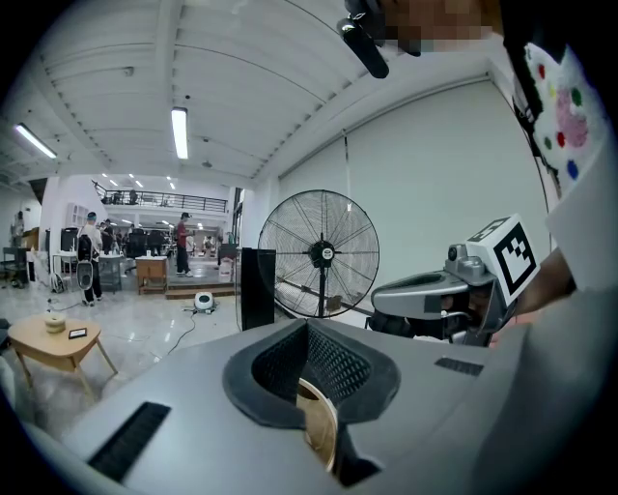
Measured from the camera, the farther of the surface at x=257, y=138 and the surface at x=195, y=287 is the surface at x=195, y=287.
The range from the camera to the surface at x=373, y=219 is 1.41 m.
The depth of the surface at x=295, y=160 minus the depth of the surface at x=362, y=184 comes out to 0.93 m.
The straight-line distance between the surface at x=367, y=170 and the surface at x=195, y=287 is 3.78 m.
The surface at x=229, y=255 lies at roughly 3.57 m from the camera.
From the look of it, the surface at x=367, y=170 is 1.42 m from the camera.
